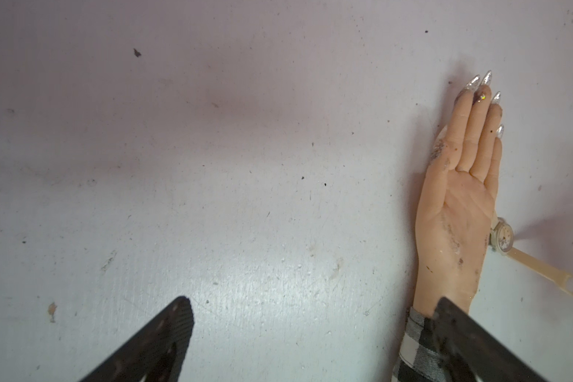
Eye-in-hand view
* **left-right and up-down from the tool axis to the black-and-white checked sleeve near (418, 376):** Right 0.09 m, down 0.15 m
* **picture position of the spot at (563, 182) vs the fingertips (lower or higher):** Higher
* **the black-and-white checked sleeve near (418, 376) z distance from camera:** 0.20 m
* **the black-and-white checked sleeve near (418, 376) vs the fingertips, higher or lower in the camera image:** Lower
